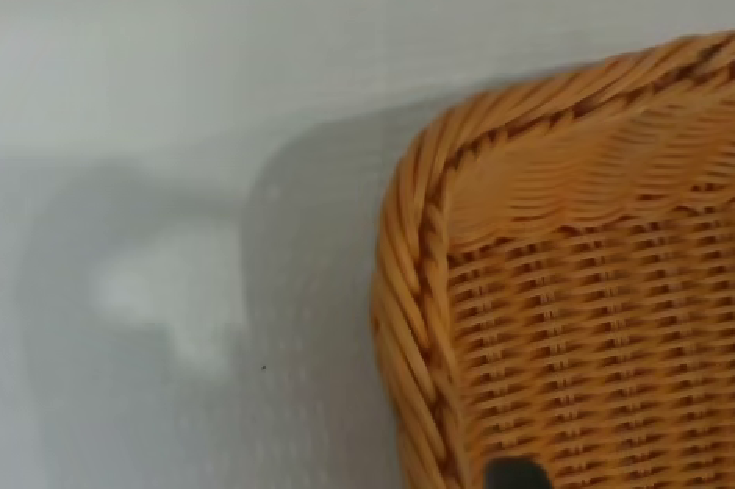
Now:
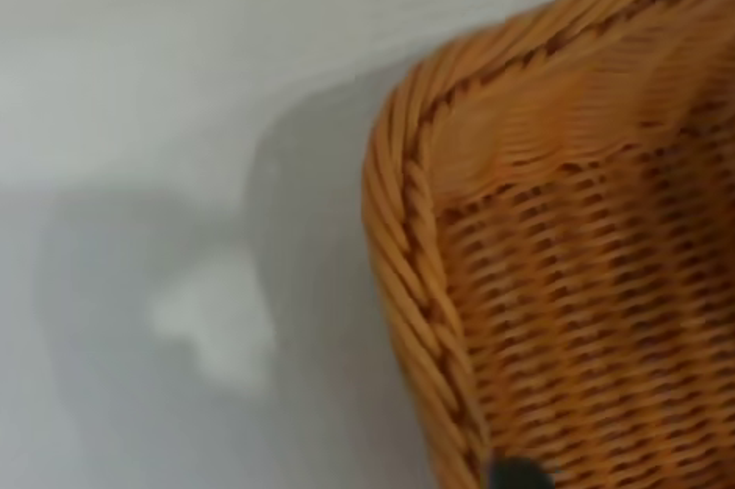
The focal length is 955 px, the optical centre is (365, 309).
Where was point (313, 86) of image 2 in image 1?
[327, 116]
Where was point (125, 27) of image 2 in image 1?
[148, 32]
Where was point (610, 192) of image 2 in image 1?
[603, 259]
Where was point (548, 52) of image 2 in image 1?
[575, 114]
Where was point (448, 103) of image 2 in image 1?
[474, 152]
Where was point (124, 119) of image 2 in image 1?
[134, 123]
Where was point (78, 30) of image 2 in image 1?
[100, 28]
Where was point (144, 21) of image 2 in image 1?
[167, 28]
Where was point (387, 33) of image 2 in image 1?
[405, 74]
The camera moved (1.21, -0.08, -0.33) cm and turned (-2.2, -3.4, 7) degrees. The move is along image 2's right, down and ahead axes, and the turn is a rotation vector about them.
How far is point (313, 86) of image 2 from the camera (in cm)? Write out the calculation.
In image 1: (327, 116)
Lens distortion: small
Corrected for the turn = (327, 116) rotated by (2.2, 3.4, -7) degrees = (358, 81)
Shift in x = 358 - 313 = 45 px
Pixels from centre = 358 - 365 = -7 px
Depth = (focal length * move right - pixels from centre * move ahead) / shift = (955 * 1.21 - (-7) * (-0.33)) / 45 = (1155.55 - 2.31) / 45 = 1153.24 / 45 = 25.6 cm
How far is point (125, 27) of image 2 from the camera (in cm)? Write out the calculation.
In image 1: (148, 32)
Lens distortion: small
Corrected for the turn = (148, 32) rotated by (2.2, 3.4, -7) degrees = (170, 21)
Shift in x = 170 - 125 = 45 px
Pixels from centre = 170 - 365 = -195 px
Depth = (focal length * move right - pixels from centre * move ahead) / shift = (955 * 1.21 - (-195) * (-0.33)) / 45 = (1155.55 - 64.35) / 45 = 1091.2 / 45 = 24.2 cm
